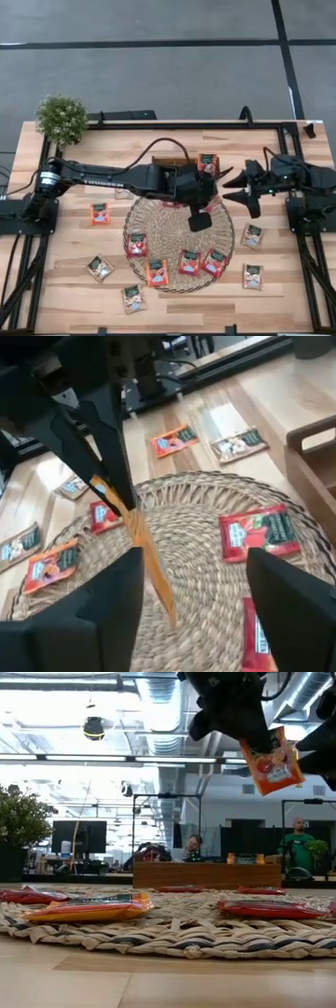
How much distance separates the camera from the spot at pixel (148, 389)?
Options: 64.7 centimetres | 116.7 centimetres
64.7 centimetres
Estimate the distance from the camera to the spot at pixel (187, 583).
Options: 12.0 centimetres | 19.4 centimetres | 31.3 centimetres
31.3 centimetres
How far from the spot at pixel (148, 389) is the spot at pixel (187, 583)?
Options: 219.5 centimetres | 21.8 centimetres | 101.6 centimetres | 47.0 centimetres
47.0 centimetres
